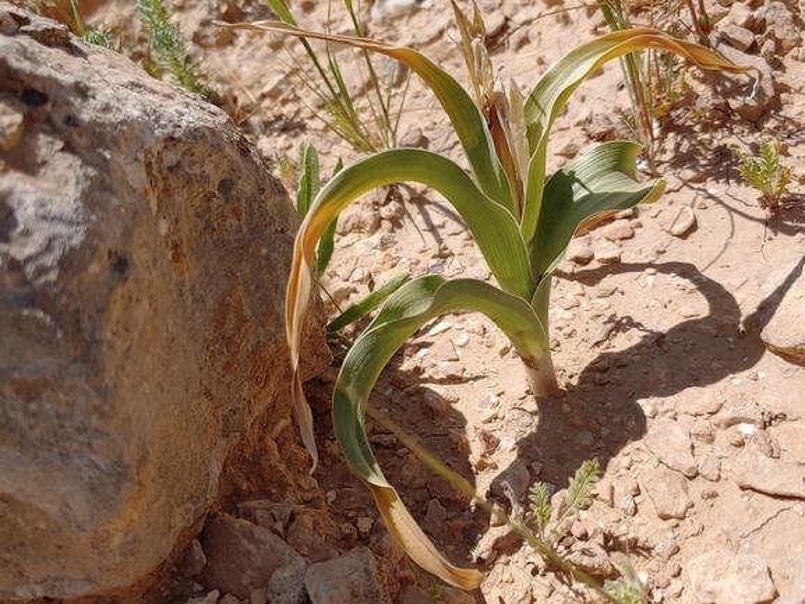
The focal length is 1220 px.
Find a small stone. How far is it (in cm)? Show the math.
Pixel: (349, 579)
Opposite edges: (304, 580), (387, 579)
Apparent size = √((387 − 304)² + (580 − 579)²) = 83 px
True size ≈ 3.4 cm
Distance from the camera = focal length × true size ÷ apparent size = 1220 × 3.4 ÷ 83 = 50.0 cm
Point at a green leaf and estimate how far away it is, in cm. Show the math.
Pixel: (377, 359)
Opposite edges: (391, 532), (452, 281)
Apparent size = √((452 − 391)² + (532 − 281)²) = 258 px
True size ≈ 11.0 cm
Distance from the camera = focal length × true size ÷ apparent size = 1220 × 11.0 ÷ 258 = 52.0 cm
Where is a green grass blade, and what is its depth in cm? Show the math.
Pixel: (444, 94)
Opposite edges: (215, 21), (511, 189)
Apparent size = √((511 − 215)² + (189 − 21)²) = 340 px
True size ≈ 15.7 cm
Distance from the camera = focal length × true size ÷ apparent size = 1220 × 15.7 ÷ 340 = 56.3 cm
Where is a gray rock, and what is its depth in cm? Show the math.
Pixel: (673, 447)
Opposite edges: (655, 421), (694, 476)
Apparent size = √((694 − 655)² + (476 − 421)²) = 67 px
True size ≈ 3.1 cm
Distance from the camera = focal length × true size ÷ apparent size = 1220 × 3.1 ÷ 67 = 56.4 cm
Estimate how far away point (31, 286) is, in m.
0.453
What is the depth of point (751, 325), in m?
0.602
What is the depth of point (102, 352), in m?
0.460
